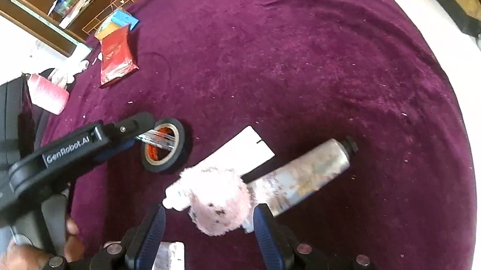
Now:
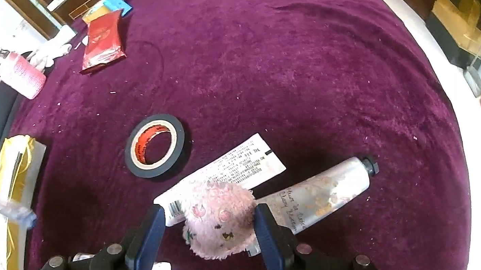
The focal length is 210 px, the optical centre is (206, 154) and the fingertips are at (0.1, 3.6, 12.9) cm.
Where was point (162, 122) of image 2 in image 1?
[167, 125]
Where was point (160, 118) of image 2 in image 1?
[165, 122]
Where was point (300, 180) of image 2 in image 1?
[284, 163]
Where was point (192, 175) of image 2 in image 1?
[195, 167]
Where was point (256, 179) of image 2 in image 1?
[247, 166]
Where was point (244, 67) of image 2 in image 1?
[238, 67]
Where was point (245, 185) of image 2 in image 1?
[239, 172]
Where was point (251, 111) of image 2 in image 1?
[245, 106]
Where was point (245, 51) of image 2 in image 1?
[239, 52]
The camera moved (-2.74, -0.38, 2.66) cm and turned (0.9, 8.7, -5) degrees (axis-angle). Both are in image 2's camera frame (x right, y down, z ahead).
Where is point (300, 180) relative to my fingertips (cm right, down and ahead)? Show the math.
In image 1: (284, 163)
Lens distortion: small
Corrected for the turn = (284, 163) rotated by (-0.9, -8.7, 5) degrees = (248, 171)
Parallax in x = 248 − 300 = -52 px
Pixels from centre = 248 − 206 = 42 px
Depth = (focal length × move right − pixels from centre × move ahead) / parallax = (210 × (-2.74) − 42 × 2.66) / (-52) = (-575.4 − 111.72) / (-52) = -687.12 / (-52) = 13.2 cm
Right of the camera ≈ 6.5 cm
Down from the camera ≈ 1.8 cm
Offset = (right, down, depth) − fingertips = (6.5, 1.8, 13.2) − (0.1, 3.6, 12.9) = (6.4, -1.8, 0.3) cm
Between the fingers? no
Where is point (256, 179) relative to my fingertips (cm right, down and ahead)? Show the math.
In image 1: (247, 166)
Lens distortion: small
Corrected for the turn = (247, 166) rotated by (-0.9, -8.7, 5) degrees = (213, 171)
Parallax in x = 213 − 256 = -43 px
Pixels from centre = 213 − 206 = 7 px
Depth = (focal length × move right − pixels from centre × move ahead) / parallax = (210 × (-2.74) − 7 × 2.66) / (-43) = (-575.4 − 18.62) / (-43) = -594.02 / (-43) = 13.8 cm
Right of the camera = (x − centre x) × depth / focal length = (256 − 206) × 13.8 / 210 = 3.3 cm
Down from the camera = (y − centre y) × depth / focal length = (179 − 154) × 13.8 / 210 = 1.6 cm
Offset = (right, down, depth) − fingertips = (3.3, 1.6, 13.8) − (0.1, 3.6, 12.9) = (3.2, -2.0, 0.9) cm
Between the fingers? maybe
